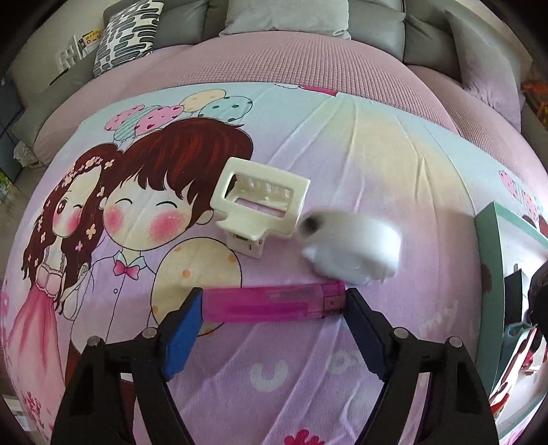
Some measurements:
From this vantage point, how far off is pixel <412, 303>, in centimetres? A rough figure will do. 11
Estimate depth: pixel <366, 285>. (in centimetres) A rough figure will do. 12
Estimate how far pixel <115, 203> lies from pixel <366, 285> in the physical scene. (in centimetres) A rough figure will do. 20
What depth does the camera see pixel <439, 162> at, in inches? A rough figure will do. 6
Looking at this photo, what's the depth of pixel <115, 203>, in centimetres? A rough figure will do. 14
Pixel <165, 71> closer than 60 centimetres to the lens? Yes
